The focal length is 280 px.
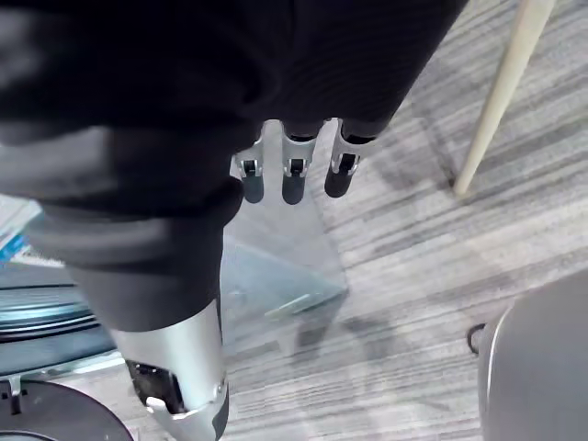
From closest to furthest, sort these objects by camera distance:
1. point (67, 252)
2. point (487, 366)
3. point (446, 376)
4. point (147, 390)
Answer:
point (67, 252)
point (147, 390)
point (487, 366)
point (446, 376)

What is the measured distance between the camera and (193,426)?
88mm

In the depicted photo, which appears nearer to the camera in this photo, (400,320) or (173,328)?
(173,328)

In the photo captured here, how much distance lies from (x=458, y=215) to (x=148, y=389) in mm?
539

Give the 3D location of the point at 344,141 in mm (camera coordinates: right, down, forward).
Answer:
(27, -41, 125)

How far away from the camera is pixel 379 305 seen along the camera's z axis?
514mm

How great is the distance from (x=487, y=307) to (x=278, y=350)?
0.392m

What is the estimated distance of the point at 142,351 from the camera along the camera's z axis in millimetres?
70

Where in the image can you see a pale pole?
(501,92)

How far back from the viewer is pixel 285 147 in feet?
0.437

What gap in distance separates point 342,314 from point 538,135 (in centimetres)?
46.3

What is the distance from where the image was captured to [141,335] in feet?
0.220

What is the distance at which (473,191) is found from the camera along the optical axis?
0.484m

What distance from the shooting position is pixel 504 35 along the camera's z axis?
0.519 meters

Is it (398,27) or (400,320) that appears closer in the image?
(398,27)

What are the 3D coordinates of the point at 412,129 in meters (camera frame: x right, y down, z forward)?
(0.255, -0.209, 0.558)

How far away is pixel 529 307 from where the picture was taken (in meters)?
0.199

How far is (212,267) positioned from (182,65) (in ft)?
0.143
